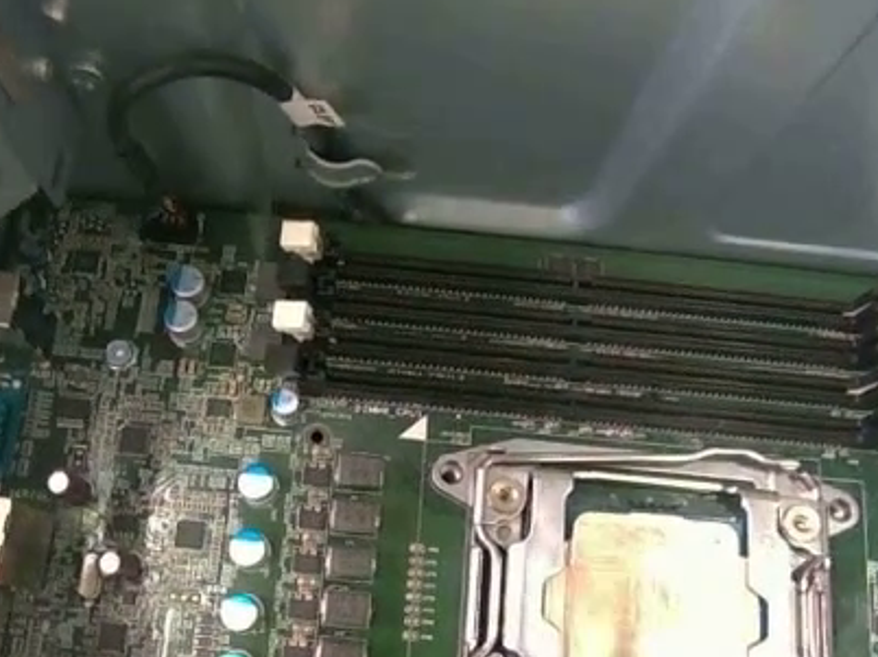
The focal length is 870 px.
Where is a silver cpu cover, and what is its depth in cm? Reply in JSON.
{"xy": [651, 607], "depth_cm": 19.1}
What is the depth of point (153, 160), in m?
0.20
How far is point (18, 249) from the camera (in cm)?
21.4
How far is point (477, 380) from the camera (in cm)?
21.1
